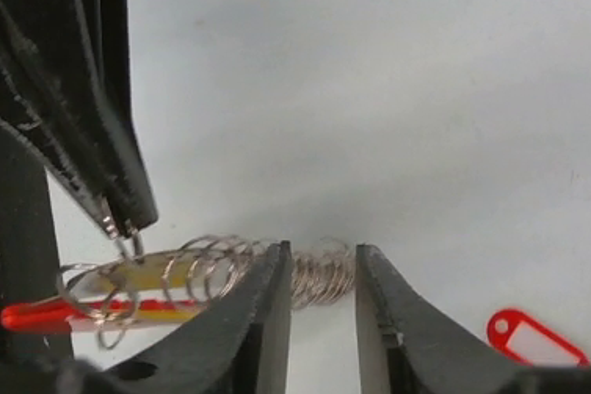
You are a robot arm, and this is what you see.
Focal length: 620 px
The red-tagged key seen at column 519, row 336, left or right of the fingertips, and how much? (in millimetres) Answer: 88 mm right
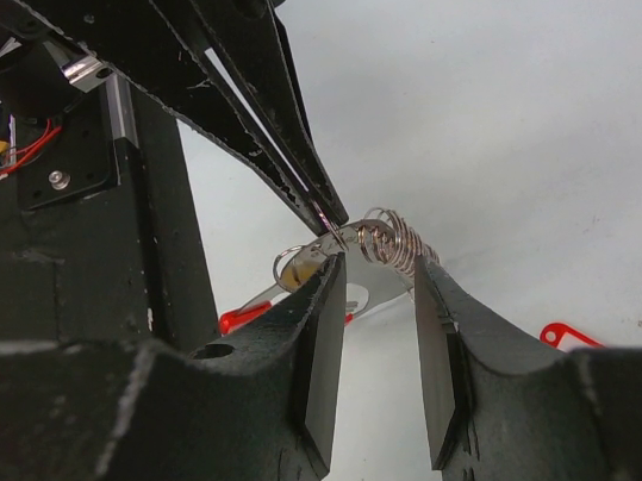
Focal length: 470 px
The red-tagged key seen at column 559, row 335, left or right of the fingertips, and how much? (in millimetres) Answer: 107 mm right
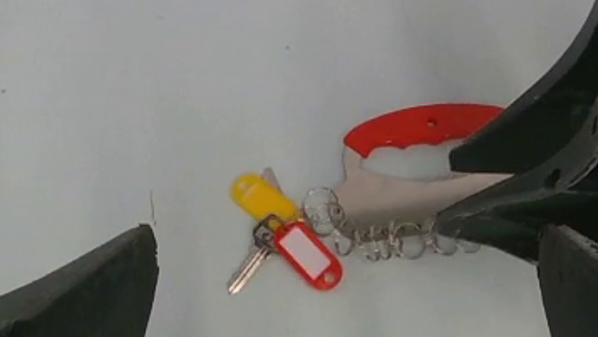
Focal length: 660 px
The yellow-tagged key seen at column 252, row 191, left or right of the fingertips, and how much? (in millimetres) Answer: 59 mm left
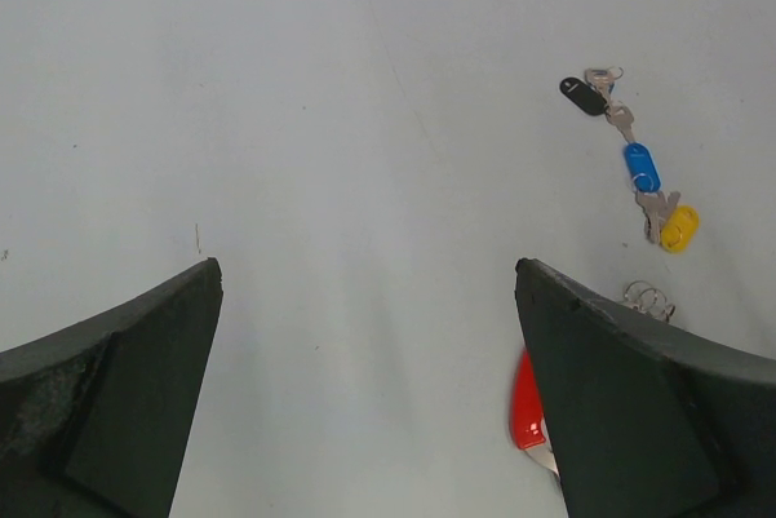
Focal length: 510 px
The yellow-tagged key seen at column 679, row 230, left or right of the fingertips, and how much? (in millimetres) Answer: 250 mm right
